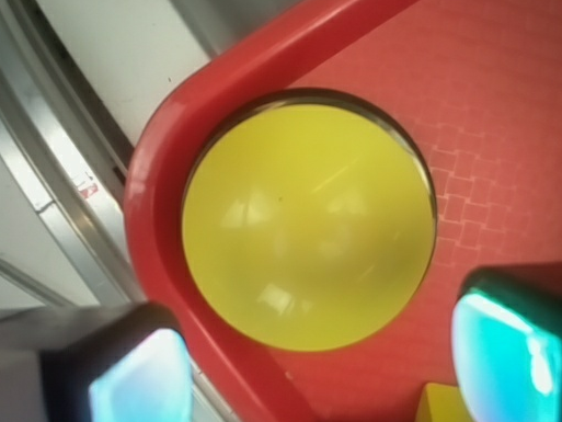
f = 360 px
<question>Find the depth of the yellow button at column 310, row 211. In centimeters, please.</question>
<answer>about 9.5 cm</answer>
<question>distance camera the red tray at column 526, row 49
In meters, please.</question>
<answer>about 0.128 m</answer>
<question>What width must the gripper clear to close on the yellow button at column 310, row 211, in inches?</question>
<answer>about 2.7 in</answer>
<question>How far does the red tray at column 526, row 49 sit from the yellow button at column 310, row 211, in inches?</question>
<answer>about 4.0 in</answer>
